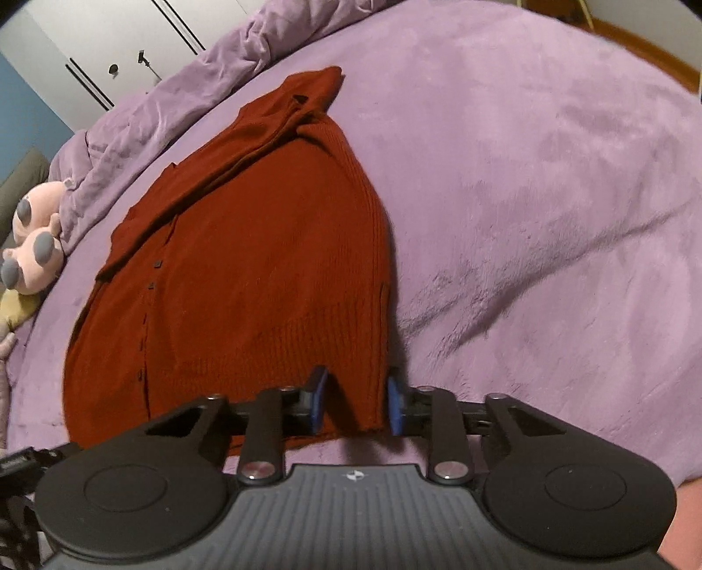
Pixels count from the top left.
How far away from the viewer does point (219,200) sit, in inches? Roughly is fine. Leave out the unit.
12
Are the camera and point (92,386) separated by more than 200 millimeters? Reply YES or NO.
YES
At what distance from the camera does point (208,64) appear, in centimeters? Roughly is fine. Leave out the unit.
61
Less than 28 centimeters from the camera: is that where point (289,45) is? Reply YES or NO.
NO
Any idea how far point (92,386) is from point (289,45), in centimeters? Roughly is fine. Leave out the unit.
78
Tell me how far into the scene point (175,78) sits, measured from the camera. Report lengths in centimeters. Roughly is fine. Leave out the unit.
63
